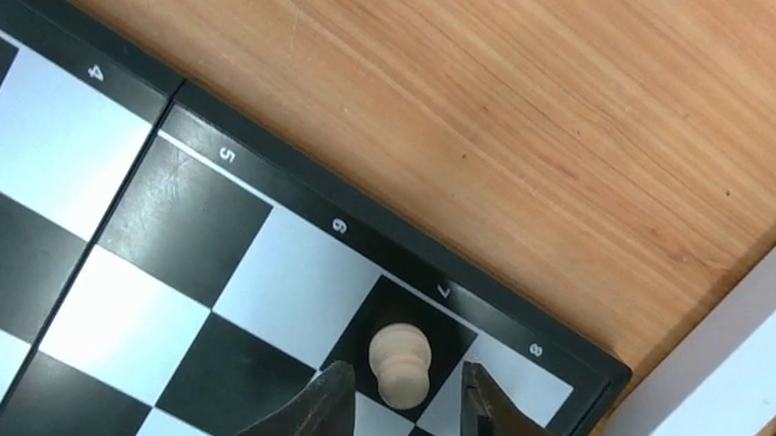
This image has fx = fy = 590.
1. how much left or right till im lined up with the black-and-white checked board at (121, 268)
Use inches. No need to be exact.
3 in left
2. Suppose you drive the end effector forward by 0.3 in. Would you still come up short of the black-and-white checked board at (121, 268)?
Yes
